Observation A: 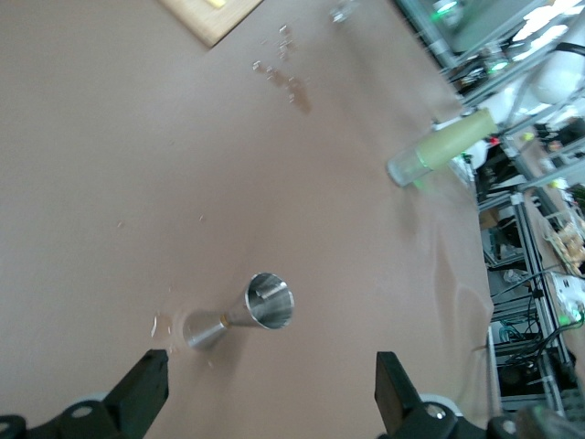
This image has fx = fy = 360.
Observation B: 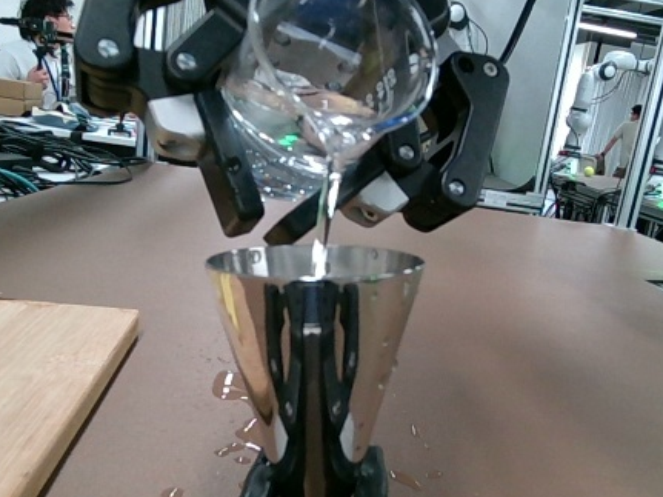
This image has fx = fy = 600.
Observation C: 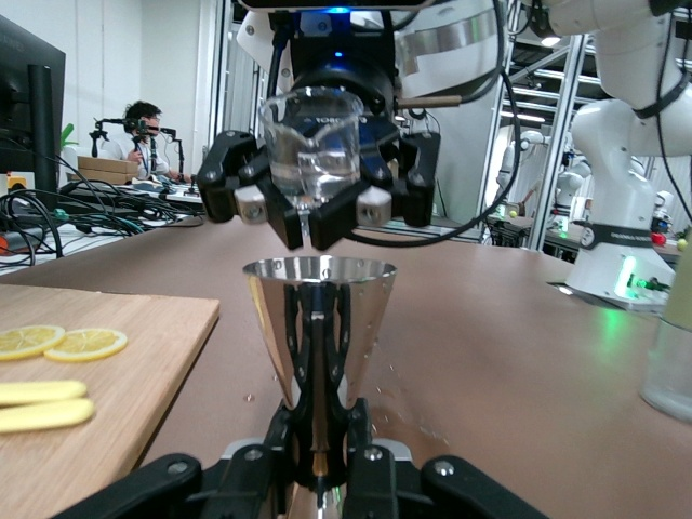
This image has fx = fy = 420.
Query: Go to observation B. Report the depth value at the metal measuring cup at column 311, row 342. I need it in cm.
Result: 11.1 centimetres
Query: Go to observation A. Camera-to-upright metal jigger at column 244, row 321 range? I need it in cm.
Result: 29.5 centimetres
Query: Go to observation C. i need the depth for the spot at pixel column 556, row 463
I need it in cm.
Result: 29.4 centimetres
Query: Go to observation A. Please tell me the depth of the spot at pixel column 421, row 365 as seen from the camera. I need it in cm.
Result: 60.4 centimetres
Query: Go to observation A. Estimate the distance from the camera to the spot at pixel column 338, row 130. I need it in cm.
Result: 73.8 centimetres
